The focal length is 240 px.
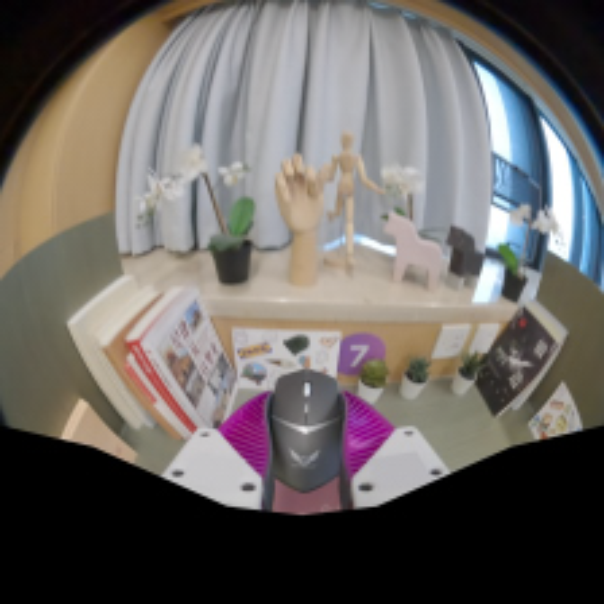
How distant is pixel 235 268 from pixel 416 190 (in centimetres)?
44.2

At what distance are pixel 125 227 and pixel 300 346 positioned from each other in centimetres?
72.8

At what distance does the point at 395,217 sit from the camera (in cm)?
45.2

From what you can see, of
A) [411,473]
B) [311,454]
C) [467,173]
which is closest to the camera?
[411,473]

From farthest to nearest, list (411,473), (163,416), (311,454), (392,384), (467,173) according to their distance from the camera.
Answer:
(467,173) → (392,384) → (163,416) → (311,454) → (411,473)

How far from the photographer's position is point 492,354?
45.8 centimetres

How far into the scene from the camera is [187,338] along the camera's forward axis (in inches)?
13.62

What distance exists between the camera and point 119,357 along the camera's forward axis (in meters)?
0.26

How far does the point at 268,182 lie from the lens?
594 millimetres

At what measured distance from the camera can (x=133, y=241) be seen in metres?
0.63

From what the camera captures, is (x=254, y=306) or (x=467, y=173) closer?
(x=254, y=306)

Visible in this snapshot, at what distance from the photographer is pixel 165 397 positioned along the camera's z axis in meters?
0.29

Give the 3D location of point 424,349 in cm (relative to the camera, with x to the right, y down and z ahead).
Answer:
(27.4, 10.7, 47.1)

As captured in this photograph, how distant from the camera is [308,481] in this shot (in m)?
0.11

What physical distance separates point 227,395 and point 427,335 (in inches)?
17.22

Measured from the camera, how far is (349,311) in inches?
16.80

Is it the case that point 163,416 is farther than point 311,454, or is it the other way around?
point 163,416

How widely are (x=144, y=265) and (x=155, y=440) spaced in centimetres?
50.4

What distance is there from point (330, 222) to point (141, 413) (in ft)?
2.31

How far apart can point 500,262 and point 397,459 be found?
121.6 centimetres

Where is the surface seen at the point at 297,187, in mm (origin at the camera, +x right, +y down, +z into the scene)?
(-8, -206, 393)

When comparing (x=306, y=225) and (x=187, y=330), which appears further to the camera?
(x=306, y=225)

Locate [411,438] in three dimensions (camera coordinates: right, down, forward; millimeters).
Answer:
(49, 62, 85)
